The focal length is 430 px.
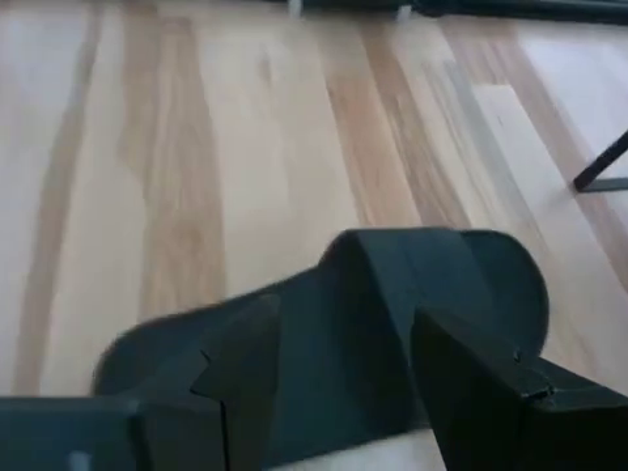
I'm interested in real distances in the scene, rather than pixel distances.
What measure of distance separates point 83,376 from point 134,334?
0.03m

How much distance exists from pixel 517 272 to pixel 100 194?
0.832ft

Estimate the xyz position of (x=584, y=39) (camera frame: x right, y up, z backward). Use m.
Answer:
(0.290, 0.210, -0.458)

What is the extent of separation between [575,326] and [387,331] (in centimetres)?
14.3

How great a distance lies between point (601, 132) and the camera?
0.38 m

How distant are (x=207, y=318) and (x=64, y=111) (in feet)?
0.61

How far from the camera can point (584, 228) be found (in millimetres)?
311

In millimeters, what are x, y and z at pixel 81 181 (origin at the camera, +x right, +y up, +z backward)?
(-146, 34, -262)

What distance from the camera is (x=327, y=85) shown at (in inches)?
13.73

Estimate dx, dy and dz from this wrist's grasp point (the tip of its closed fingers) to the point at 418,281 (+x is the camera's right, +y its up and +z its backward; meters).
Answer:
(0.043, -0.004, -0.100)

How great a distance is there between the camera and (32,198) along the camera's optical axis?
250 mm

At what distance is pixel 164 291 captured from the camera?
233 millimetres

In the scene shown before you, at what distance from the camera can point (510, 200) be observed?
0.31 m

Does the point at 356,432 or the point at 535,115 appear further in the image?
the point at 535,115

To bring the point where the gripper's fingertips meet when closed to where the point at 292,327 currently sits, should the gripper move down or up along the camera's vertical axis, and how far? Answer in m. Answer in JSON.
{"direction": "down", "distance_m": 0.029}

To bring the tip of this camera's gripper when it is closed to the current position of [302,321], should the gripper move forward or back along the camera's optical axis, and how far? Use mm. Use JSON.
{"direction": "forward", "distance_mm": 115}

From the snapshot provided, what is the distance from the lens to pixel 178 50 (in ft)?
1.12

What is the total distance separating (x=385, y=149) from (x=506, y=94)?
0.487 ft

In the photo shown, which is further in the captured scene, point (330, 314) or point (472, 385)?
point (330, 314)

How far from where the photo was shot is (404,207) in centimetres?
29.4

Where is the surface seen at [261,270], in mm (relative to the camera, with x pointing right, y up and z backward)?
(-31, -20, -250)

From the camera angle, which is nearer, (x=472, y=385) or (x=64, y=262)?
(x=472, y=385)

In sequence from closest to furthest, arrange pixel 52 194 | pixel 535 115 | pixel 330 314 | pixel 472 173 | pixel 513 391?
pixel 513 391, pixel 330 314, pixel 52 194, pixel 472 173, pixel 535 115

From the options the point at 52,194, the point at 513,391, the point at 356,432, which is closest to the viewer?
the point at 513,391

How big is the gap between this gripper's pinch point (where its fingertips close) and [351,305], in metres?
0.11

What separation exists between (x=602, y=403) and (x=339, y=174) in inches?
9.94

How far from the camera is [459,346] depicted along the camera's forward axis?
3.07 inches
